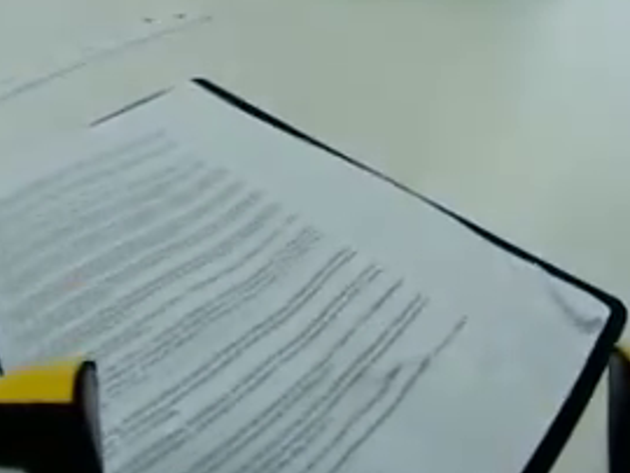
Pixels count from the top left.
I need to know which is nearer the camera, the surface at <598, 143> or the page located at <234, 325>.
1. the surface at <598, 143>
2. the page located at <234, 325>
2
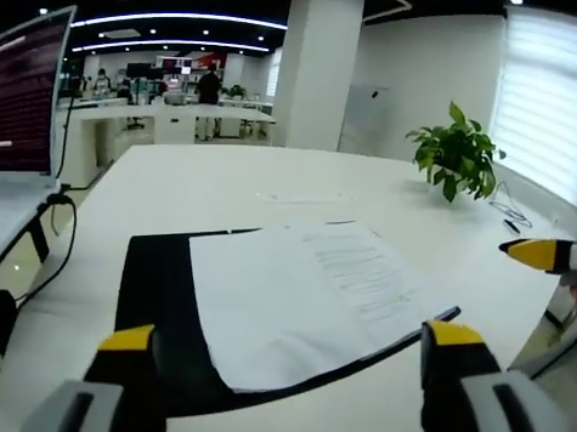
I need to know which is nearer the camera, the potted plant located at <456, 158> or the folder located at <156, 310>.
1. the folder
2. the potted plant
1
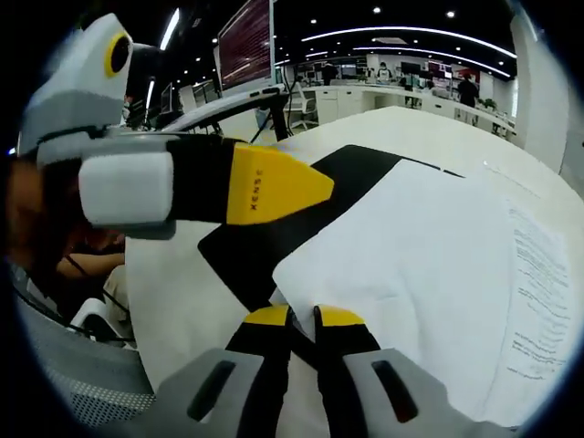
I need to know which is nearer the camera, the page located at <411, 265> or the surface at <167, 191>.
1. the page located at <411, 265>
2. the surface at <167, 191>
2
